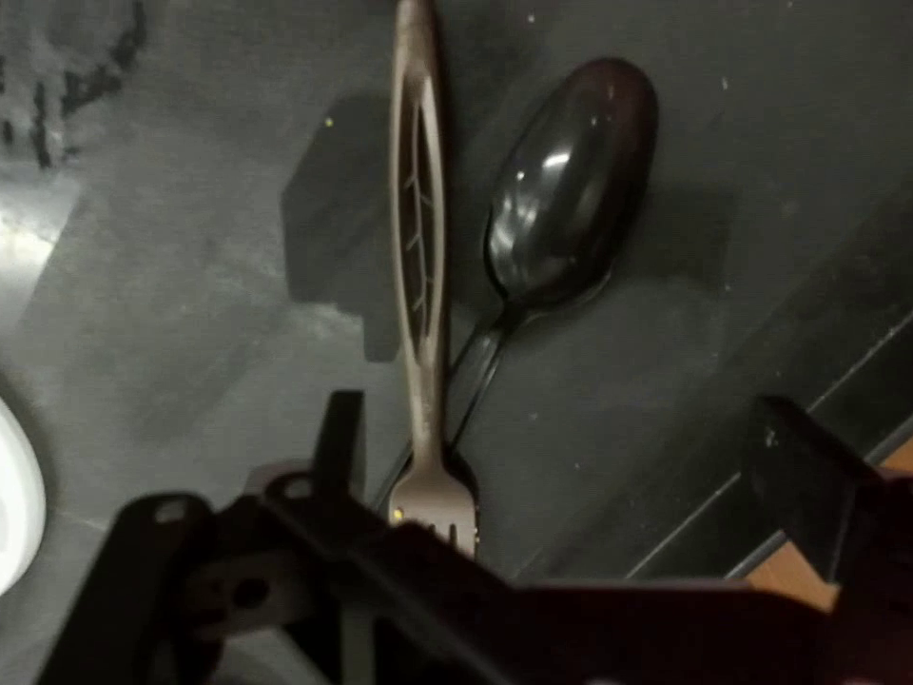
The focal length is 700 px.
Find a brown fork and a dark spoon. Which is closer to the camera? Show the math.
Brown fork: pixel (431, 498), depth ≈ 19.6 cm
Dark spoon: pixel (574, 172), depth ≈ 15.8 cm
Depths: 15.8 < 19.6
Closer: dark spoon
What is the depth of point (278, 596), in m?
0.114
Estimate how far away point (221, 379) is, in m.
0.190
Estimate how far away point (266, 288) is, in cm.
17.8
